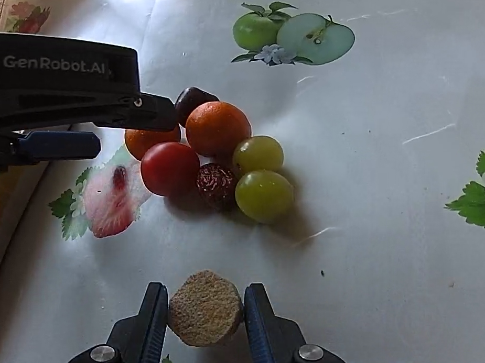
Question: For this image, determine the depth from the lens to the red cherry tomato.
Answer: Approx. 6.7 inches.

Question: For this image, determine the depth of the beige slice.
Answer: Approx. 4.5 inches.

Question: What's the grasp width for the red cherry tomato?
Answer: Approx. 1.3 inches.

